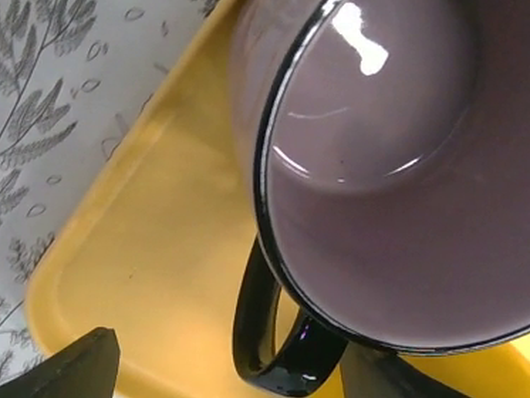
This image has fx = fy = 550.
**Question:** tcp to the yellow tray at (147, 260) along the approach axis, how far
Use cm. A rough figure will do. Don't use digits.
**Answer:** Five centimetres.

**Question:** How far left or right of the fingertips is the yellow tray at (147, 260) in cm? A rough figure will do. Don't use digits.
**Answer:** Left three centimetres.

